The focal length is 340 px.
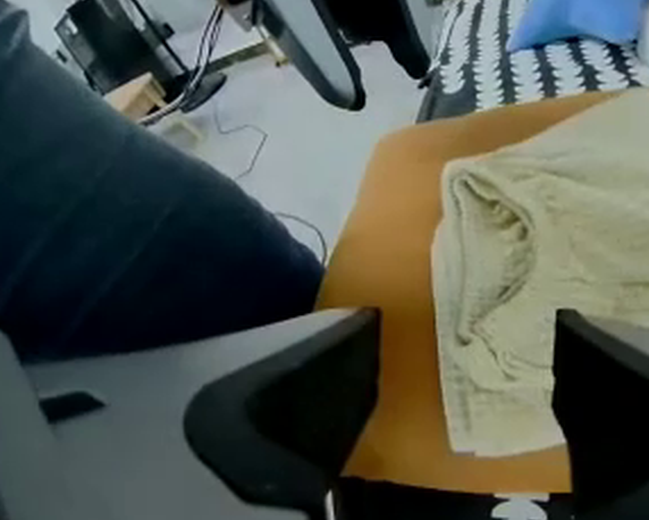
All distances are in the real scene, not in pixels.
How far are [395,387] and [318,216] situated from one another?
0.970m

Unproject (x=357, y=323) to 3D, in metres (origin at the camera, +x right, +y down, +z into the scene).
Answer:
(0.010, 0.020, 0.115)

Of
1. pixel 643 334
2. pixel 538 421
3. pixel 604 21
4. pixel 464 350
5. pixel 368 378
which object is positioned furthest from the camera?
pixel 604 21

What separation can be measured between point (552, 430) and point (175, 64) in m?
3.042

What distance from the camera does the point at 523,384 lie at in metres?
0.178

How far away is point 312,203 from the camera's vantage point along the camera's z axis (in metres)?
1.243

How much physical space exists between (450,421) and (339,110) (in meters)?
1.438

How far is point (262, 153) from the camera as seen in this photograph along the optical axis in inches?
61.98

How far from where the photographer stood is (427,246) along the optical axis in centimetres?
29.8

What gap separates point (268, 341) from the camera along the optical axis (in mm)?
98

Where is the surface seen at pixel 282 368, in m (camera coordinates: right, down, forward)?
(-0.010, 0.025, 0.085)

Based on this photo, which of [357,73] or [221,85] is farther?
[221,85]

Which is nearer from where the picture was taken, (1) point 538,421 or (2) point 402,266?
(1) point 538,421

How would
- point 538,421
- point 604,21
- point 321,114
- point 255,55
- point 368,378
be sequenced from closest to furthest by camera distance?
point 368,378 < point 538,421 < point 604,21 < point 321,114 < point 255,55

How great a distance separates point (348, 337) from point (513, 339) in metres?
0.134

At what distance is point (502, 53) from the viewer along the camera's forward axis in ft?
1.590

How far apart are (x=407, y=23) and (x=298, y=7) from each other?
71 mm

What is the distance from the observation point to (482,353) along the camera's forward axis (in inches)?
7.96

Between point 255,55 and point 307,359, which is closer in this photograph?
point 307,359

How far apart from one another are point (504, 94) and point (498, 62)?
0.219ft

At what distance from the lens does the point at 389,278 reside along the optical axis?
1.014 feet

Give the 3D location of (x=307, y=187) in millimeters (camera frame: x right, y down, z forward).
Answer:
(-68, -258, 1294)

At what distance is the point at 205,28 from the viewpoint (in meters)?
2.251
